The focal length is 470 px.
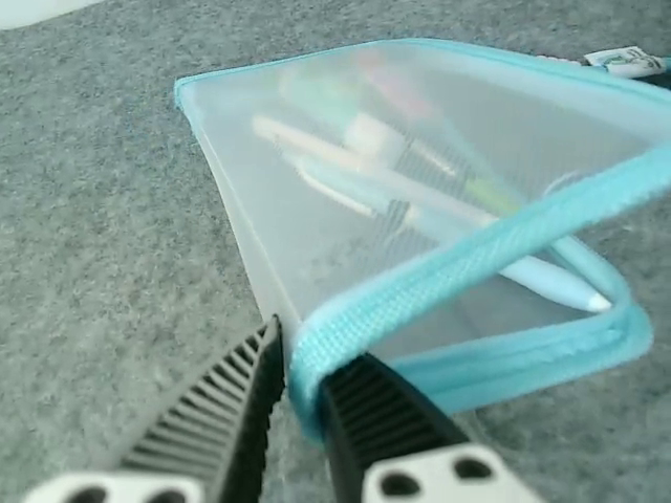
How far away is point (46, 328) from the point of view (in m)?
0.201

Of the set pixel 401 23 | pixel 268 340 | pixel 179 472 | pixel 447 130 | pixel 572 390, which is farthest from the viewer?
pixel 401 23

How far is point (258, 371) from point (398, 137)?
0.434 ft

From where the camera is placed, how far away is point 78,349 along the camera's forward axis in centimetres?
19.5

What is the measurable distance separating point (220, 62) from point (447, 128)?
14.3 centimetres

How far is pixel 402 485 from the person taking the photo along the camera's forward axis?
6.8 cm

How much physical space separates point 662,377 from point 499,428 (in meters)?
0.057

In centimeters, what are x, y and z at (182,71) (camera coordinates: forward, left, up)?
(26.7, 8.5, 10.3)

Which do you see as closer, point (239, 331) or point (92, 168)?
point (239, 331)

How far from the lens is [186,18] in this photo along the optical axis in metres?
0.283

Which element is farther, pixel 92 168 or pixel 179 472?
pixel 92 168

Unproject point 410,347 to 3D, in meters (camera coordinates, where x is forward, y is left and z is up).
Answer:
(0.161, -0.026, -0.031)

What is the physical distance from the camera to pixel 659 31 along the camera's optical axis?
0.212m

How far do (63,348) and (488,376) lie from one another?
0.167 metres

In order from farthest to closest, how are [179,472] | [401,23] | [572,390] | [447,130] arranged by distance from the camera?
[401,23] > [447,130] > [572,390] > [179,472]

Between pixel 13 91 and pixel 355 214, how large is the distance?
230 millimetres

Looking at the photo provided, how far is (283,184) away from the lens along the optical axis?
0.621 feet

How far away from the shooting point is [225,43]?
0.893 ft

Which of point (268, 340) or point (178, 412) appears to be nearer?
point (178, 412)

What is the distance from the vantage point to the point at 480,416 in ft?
0.533

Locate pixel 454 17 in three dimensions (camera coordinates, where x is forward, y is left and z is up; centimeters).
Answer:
(23.7, -6.0, 11.9)

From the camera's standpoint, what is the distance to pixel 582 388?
162 mm
